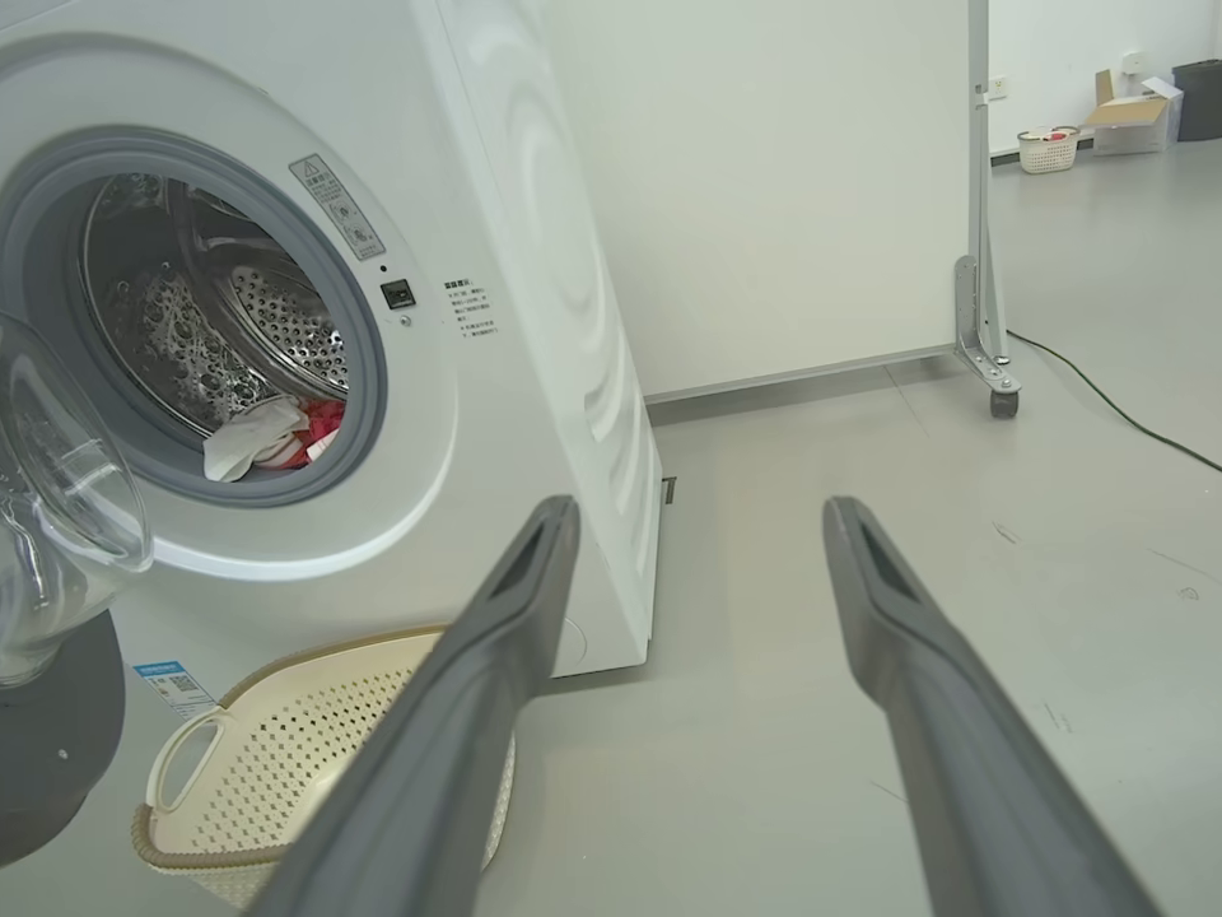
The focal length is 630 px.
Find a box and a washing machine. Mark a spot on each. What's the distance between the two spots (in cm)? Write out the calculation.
Box: pixel (1138, 119), depth ≈ 231.4 cm
Washing machine: pixel (250, 189), depth ≈ 42.1 cm
Offset in the image plane ≈ 230.1 cm
Depth offset = 231.4 - 42.1 = 189.3 cm
Straight-line distance = √(offset in the image plane² + depth offset²) = √(230.1² + 189.3²) = 298.0 cm
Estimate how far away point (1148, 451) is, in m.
0.847
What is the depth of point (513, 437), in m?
0.508
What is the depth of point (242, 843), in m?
0.531
